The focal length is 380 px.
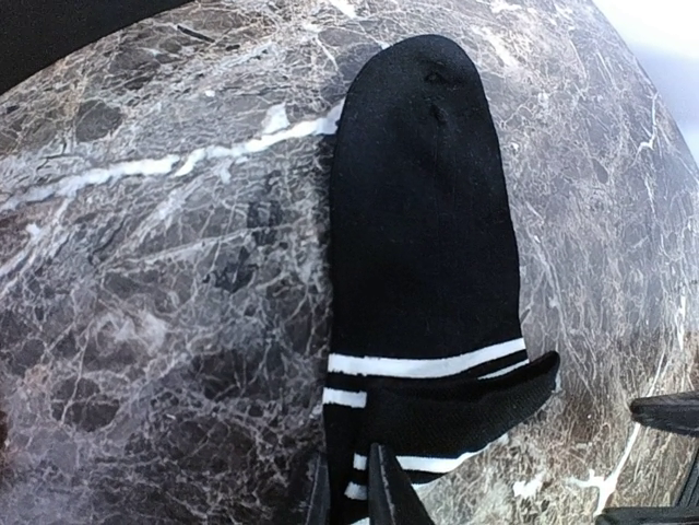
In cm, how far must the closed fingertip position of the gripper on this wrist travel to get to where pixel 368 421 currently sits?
1.4

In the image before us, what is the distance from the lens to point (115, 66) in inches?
3.95

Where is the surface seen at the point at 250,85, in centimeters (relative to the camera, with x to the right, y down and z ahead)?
(-3.0, -6.1, 11.6)

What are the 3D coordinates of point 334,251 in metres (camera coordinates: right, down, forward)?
(-0.002, -0.004, 0.111)

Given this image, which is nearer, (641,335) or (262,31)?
(262,31)

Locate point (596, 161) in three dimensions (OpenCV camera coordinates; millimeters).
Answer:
(155, -62, 184)

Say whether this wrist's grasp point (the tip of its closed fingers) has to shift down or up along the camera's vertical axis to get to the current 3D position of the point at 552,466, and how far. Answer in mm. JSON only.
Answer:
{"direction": "down", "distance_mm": 31}

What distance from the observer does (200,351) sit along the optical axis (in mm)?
93

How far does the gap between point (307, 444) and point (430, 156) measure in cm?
10.3

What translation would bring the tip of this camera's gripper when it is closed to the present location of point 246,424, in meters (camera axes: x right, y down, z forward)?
(-0.028, -0.011, 0.000)

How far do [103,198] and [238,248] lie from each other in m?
0.043

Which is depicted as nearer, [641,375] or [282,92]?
[282,92]

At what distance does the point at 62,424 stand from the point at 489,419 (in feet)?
0.433

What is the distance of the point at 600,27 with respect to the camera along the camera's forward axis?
0.886ft

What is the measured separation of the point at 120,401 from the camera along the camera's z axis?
82 millimetres

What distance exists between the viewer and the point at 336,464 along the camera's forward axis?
3.78 inches

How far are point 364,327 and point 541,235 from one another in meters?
0.094

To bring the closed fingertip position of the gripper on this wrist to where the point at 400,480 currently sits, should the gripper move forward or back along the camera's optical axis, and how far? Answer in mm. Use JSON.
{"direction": "back", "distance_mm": 20}

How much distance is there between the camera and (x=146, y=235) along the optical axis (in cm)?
9.4

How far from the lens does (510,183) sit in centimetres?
14.7

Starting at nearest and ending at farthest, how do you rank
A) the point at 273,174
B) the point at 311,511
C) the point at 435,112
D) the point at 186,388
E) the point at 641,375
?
the point at 311,511 → the point at 186,388 → the point at 273,174 → the point at 435,112 → the point at 641,375

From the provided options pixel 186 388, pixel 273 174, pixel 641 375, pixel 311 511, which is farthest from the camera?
pixel 641 375

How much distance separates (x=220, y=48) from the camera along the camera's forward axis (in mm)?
115

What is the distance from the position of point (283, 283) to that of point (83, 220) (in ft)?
0.202

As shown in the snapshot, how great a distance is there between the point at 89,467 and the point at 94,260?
0.057 meters

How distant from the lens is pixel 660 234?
0.201m
